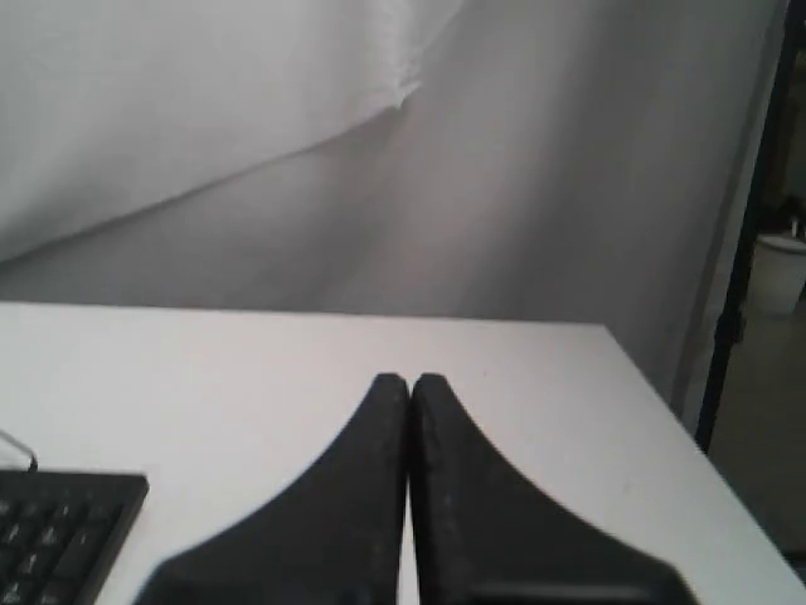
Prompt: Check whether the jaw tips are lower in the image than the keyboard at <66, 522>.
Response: no

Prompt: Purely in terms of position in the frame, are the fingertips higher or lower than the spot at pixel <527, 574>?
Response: higher

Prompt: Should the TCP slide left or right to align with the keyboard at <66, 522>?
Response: left

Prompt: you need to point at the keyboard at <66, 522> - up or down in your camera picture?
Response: down

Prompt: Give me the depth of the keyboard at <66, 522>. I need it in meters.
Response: 0.365m

